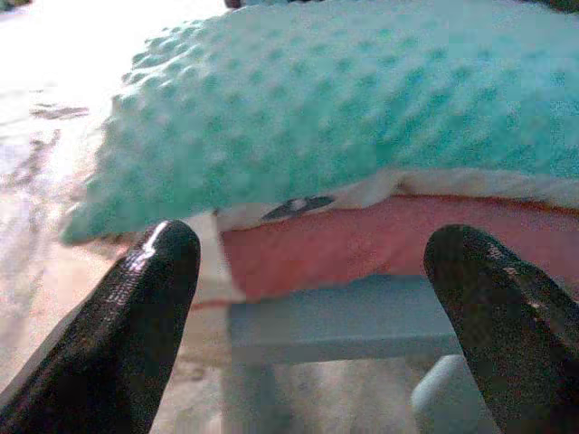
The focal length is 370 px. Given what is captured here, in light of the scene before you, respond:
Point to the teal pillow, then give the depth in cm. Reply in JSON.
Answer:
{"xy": [344, 99], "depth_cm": 19.7}

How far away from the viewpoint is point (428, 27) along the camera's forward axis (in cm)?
22.3

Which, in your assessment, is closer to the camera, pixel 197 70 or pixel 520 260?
pixel 520 260

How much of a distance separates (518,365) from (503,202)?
0.193m

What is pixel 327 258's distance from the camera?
249mm

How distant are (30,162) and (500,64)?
1108mm

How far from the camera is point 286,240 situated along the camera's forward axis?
0.238m

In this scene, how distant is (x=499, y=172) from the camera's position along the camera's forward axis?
0.659ft

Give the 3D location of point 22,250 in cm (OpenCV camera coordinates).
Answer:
(-57.1, 7.2, 76.5)

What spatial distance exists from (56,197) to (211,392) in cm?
62.0

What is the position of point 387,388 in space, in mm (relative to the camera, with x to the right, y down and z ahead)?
(144, 267, 568)

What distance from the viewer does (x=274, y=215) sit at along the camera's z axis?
8.45 inches

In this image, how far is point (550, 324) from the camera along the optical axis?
62mm

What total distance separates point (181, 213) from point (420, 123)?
0.136m

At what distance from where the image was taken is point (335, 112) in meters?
0.197

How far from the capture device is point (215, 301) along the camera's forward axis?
23.6 cm

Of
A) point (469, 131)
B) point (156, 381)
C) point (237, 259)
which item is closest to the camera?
point (156, 381)

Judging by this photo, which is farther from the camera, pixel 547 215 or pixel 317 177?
pixel 547 215
